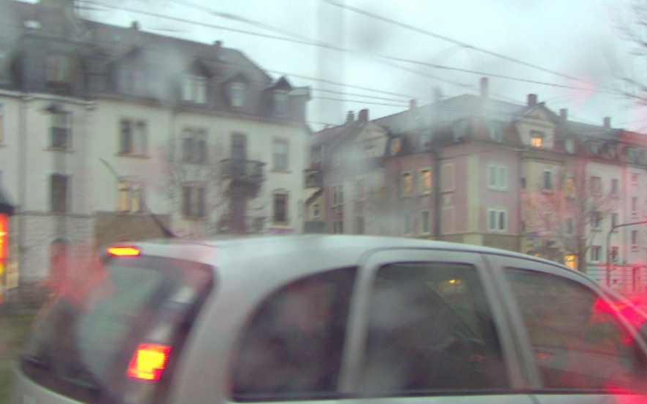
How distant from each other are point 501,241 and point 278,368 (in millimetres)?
62137

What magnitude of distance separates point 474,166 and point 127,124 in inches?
1194

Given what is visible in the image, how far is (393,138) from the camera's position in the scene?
225 ft

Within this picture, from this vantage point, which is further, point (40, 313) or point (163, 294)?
point (163, 294)

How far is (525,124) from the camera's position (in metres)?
65.4

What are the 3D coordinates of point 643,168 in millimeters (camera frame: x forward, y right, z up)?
(76888, 31506, 3020)

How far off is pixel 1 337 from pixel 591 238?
7333 centimetres

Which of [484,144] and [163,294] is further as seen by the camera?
[484,144]

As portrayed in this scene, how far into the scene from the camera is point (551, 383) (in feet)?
9.25

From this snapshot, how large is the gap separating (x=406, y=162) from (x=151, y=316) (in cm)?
6494

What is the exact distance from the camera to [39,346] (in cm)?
178

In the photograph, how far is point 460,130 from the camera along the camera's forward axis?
203ft

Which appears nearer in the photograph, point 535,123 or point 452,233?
point 452,233

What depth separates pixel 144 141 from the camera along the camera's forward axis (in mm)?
42876

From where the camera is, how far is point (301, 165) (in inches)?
1997

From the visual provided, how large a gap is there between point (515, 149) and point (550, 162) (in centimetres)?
387

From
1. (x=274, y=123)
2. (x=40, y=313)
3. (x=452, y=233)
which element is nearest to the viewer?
(x=40, y=313)

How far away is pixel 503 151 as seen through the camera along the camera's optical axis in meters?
63.4

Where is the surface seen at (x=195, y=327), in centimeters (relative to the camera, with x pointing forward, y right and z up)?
(208, -38, -36)

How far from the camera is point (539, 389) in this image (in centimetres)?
281

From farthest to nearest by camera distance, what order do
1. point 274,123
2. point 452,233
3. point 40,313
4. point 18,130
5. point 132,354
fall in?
1. point 452,233
2. point 274,123
3. point 18,130
4. point 132,354
5. point 40,313

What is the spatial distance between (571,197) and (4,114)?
50291 millimetres

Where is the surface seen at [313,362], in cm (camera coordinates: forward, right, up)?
(220, -3, -48)
